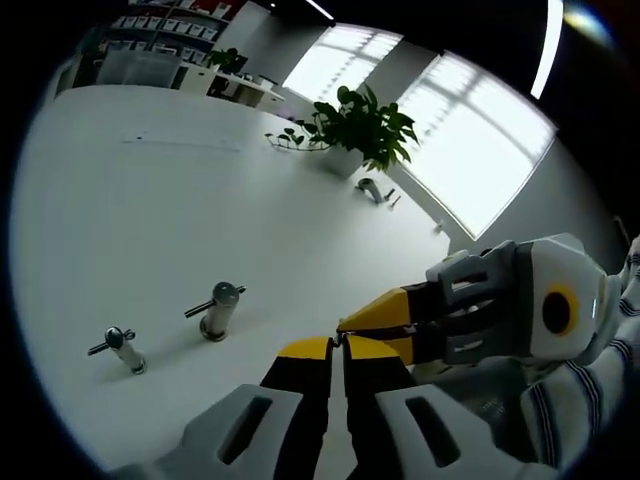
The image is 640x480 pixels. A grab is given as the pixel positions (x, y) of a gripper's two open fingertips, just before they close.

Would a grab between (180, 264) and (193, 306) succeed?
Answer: No

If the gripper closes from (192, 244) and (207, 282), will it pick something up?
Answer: No

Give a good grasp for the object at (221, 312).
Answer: [[198, 292], [215, 338]]

